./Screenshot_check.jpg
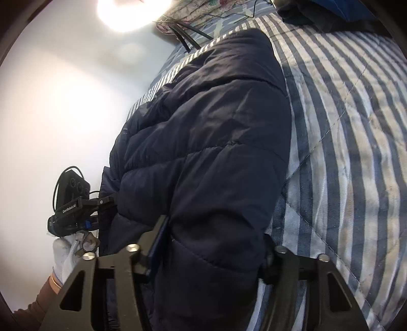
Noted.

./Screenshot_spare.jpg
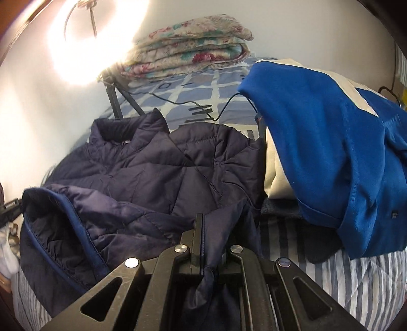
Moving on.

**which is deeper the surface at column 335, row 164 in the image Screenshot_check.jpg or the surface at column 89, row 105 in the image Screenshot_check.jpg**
the surface at column 89, row 105 in the image Screenshot_check.jpg

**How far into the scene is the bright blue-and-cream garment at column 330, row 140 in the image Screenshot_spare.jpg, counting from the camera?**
0.097 m

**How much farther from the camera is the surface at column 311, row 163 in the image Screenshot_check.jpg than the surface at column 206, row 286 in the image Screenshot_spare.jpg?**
0.028 m

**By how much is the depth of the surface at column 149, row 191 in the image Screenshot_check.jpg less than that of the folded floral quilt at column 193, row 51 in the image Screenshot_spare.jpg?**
0.455 m

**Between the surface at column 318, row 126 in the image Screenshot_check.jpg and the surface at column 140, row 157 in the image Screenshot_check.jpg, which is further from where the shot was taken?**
the surface at column 140, row 157 in the image Screenshot_check.jpg

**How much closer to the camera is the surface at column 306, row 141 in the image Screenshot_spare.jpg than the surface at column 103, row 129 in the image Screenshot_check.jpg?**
0.417 m

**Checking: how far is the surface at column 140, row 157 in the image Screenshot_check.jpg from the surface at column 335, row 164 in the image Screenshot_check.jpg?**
0.174 m

